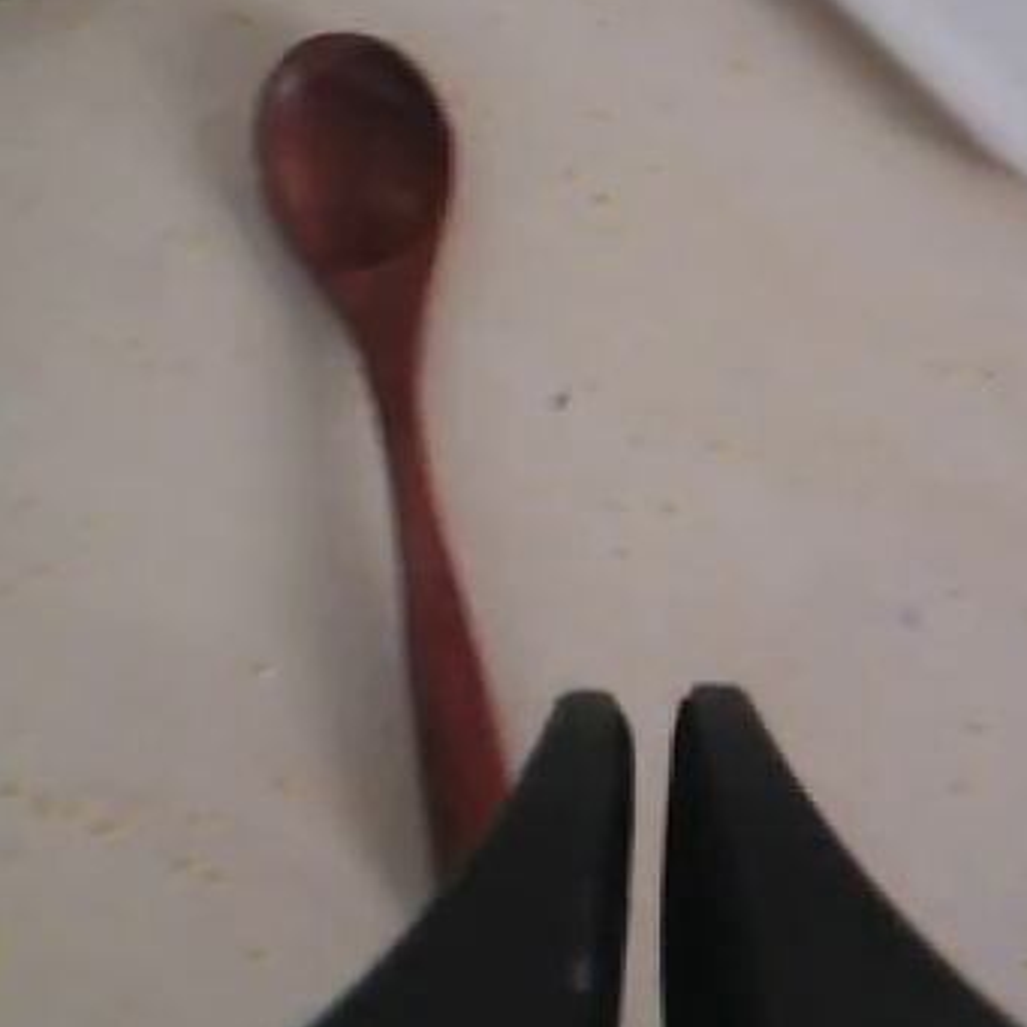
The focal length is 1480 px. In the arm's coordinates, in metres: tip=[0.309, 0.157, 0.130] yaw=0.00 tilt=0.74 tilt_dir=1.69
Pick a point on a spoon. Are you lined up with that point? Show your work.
Spoon: pixel (383, 317)
Where the gripper would land, going straight down: (722, 897)
Error right in the image ≈ -0.065 m
Error up in the image ≈ 0.106 m
Image right, in the arm's axes = (cos(yaw), sin(yaw)) = (cos(0.00), sin(0.00)) = (1.000, 0.000)
Image up, in the arm's axes = (-sin(yaw), cos(yaw)) = (0.000, 1.000)
Move = error right × image right + error up × image up = -0.065 × (1.000, 0.000) + 0.106 × (0.000, 1.000) = (-0.065, 0.106) m
New position = tip + move = (0.309, 0.157) + (-0.065, 0.106) = (0.244, 0.263) m
Length of the move = √((-0.065)² + 0.106²) = 0.124 m
Lined up (within 0.02 m)? 0.124 ≥ 0.02, so no
